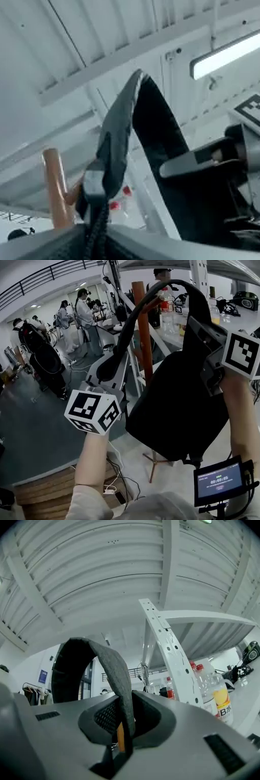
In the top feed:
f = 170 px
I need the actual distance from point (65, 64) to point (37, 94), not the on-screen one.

34.2 centimetres

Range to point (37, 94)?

130.8 centimetres

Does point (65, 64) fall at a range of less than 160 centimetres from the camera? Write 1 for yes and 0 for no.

1

